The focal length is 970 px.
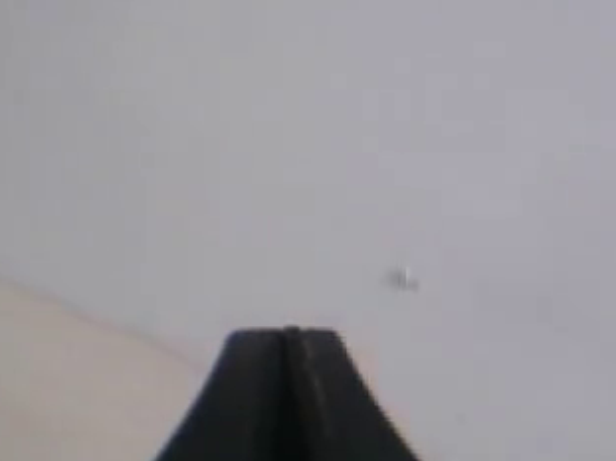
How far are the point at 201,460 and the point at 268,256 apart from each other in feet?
1.922

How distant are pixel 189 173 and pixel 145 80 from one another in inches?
2.72

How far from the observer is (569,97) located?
2.058ft

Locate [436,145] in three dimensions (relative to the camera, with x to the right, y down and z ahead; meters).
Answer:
(0.085, -0.056, 0.641)

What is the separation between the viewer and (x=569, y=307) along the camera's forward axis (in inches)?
26.98

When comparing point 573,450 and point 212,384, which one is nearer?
point 212,384

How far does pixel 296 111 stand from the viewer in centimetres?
63.1

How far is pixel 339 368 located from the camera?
106 mm

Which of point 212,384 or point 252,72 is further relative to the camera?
point 252,72

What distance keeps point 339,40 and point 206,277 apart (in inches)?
7.47

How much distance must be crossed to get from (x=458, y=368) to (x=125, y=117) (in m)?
0.294

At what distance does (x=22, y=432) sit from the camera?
1.830 feet

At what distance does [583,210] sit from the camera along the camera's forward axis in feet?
2.156

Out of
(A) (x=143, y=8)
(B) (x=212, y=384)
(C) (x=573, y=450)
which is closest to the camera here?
(B) (x=212, y=384)

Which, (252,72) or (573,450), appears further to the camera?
(573,450)

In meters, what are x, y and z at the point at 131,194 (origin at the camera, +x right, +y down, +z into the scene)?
(-0.118, -0.024, 0.652)

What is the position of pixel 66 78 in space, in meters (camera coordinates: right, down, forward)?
(-0.156, -0.098, 0.619)

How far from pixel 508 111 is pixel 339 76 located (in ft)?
0.366

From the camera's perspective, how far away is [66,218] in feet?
2.159

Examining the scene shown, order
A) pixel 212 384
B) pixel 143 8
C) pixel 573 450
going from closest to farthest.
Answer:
pixel 212 384, pixel 143 8, pixel 573 450

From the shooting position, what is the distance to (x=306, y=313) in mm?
690

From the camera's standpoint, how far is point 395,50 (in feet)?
2.018

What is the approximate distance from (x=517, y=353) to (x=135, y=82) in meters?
0.325
